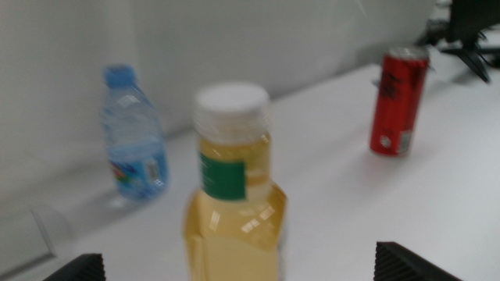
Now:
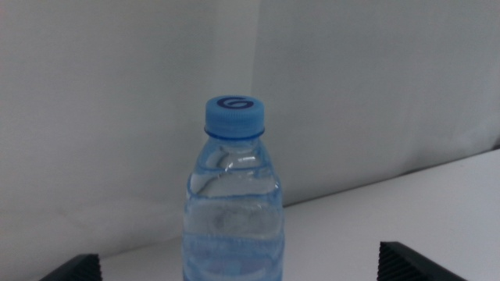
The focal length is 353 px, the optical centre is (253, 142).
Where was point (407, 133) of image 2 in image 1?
[256, 75]
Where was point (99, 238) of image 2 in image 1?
[57, 167]
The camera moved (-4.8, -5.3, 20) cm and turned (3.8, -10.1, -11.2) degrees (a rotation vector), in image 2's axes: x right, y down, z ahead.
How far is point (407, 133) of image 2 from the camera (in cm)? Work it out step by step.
In image 1: (256, 75)
Lens distortion: small
Without the rotation = (256, 75) rotated by (-3.8, 10.1, 11.2) degrees = (329, 106)
Disparity in x = 329 - 407 = -78 px
Pixels from centre = 329 - 253 = 76 px
Depth = (focal length × move right - pixels from centre × move ahead) / disparity = (353 × (-4.8) - 76 × 20) / (-78) = (-1694.4 - 1520) / (-78) = -3214.4 / (-78) = 41.2 cm
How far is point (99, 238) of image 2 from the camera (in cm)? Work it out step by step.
In image 1: (57, 167)
Lens distortion: small
Without the rotation = (57, 167) rotated by (-3.8, 10.1, 11.2) degrees = (128, 158)
Disparity in y = 158 - 238 = -80 px
Pixels from centre = 158 - 142 = 16 px
Depth = (focal length × move down - pixels from centre × move ahead) / disparity = (353 × (-5.3) - 16 × 20) / (-80) = (-1870.9 - 320) / (-80) = -2190.9 / (-80) = 27.4 cm
